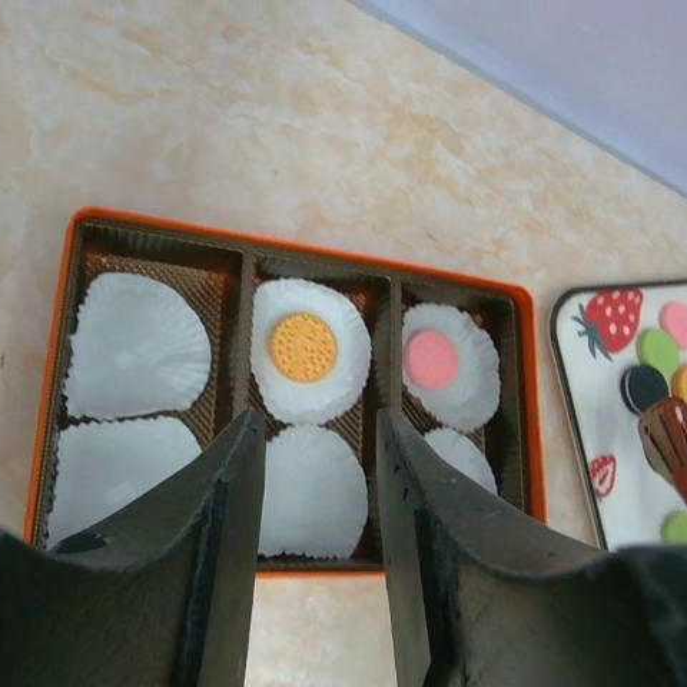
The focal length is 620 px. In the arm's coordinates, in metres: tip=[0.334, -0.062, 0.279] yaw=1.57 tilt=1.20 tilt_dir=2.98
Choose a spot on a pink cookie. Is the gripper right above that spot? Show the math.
Pink cookie: at (428, 361)
Where the gripper would land: (154, 487)
Error right in the picture ~ 0.190 m
Error up in the picture ~ 0.097 m
Picture right, in the arm's axes = (cos(yaw), sin(yaw)) = (cos(1.57), sin(1.57)) = (0.001, 1.000)
Picture up, in the arm's axes = (-sin(yaw), cos(yaw)) = (-1.000, 0.001)
Move = error right * picture right + error up * picture up = 0.190 * (0.001, 1.000) + 0.097 * (-1.000, 0.001) = (-0.097, 0.190) m
Goal = tip + move = (0.334, -0.062) + (-0.097, 0.190) = (0.237, 0.128) m
Length of the move = sqrt((-0.097)**2 + 0.190**2) = 0.213 m
Lined up (within 0.02 m)? 0.213 >= 0.02, so no
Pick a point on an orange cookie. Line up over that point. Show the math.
Orange cookie: at (302, 344)
Where the gripper would land: (154, 487)
Error right in the picture ~ 0.089 m
Error up in the picture ~ 0.098 m
Picture right, in the arm's axes = (cos(yaw), sin(yaw)) = (cos(1.57), sin(1.57)) = (0.001, 1.000)
Picture up, in the arm's axes = (-sin(yaw), cos(yaw)) = (-1.000, 0.001)
Move = error right * picture right + error up * picture up = 0.089 * (0.001, 1.000) + 0.098 * (-1.000, 0.001) = (-0.098, 0.089) m
Goal = tip + move = (0.334, -0.062) + (-0.098, 0.089) = (0.236, 0.027) m
Length of the move = sqrt((-0.098)**2 + 0.089**2) = 0.132 m
Lined up already (within 0.02 m)? 0.132 >= 0.02, so no
